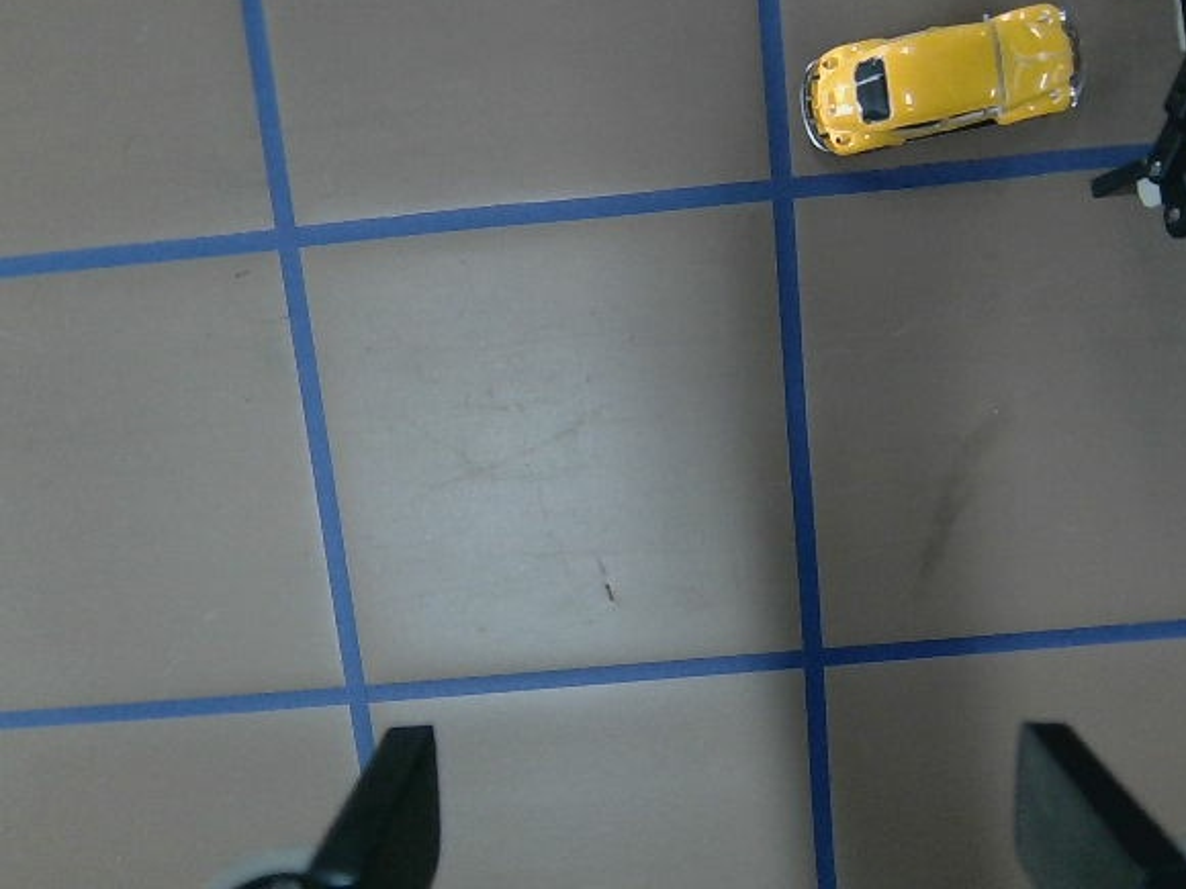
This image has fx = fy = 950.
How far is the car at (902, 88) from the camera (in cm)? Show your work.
Physical size ≈ 12.2 cm
Edges: (803, 110), (1077, 52)
Size in pixels = √((1077 - 803)² + (110 - 52)²) = 280 px
Distance = focal length × physical size / size in pixels = 950 × 12.2 / 280 = 41.4 cm
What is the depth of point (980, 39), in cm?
41.1
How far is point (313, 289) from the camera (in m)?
0.467
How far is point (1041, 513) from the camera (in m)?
0.480
